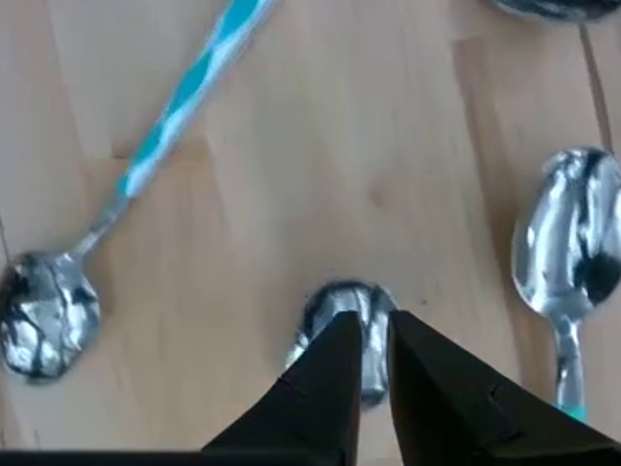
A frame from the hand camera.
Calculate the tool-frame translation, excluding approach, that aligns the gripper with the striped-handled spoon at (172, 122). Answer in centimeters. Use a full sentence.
Aligning the claw with the striped-handled spoon at (172, 122) in the gripper's own frame takes 6.4 centimeters to the left and 3.2 centimeters up.
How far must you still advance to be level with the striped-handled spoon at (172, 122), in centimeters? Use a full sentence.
For the fingertips to be even with the striped-handled spoon at (172, 122), the arm must advance 8.5 centimeters.
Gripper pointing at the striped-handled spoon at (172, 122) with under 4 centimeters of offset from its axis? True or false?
False.
